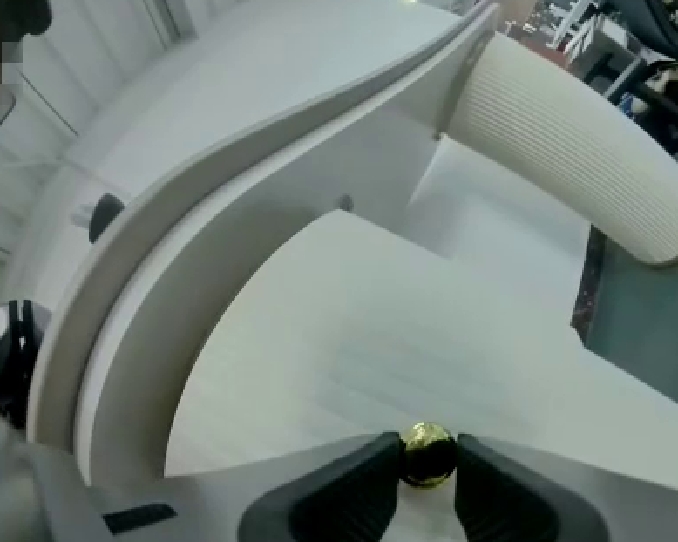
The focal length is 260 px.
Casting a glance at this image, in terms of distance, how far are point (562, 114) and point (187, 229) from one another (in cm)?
62.5

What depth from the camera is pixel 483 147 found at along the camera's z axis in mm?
514

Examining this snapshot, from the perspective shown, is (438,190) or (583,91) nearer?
(583,91)

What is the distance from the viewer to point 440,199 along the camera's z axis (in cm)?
80.0

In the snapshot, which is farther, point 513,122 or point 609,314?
point 609,314

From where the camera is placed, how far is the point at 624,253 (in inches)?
20.84

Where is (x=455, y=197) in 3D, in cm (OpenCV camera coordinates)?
(36.5, -25.0, 79.3)

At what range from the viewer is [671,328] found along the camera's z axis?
274 millimetres

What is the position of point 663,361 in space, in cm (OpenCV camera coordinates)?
(69.9, 18.5, 26.9)

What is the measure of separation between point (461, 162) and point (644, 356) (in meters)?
0.842

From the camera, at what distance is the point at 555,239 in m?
0.697

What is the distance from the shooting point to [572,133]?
1.211 ft

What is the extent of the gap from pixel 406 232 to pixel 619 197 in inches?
22.60

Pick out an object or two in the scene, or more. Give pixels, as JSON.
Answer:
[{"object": "small gold drawer knob", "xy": [426, 455]}]

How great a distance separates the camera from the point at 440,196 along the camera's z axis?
2.640 ft

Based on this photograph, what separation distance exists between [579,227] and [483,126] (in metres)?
0.628

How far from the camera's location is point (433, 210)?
0.790 meters

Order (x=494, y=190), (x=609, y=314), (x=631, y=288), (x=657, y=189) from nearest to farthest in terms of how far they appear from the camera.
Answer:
(x=657, y=189)
(x=631, y=288)
(x=609, y=314)
(x=494, y=190)
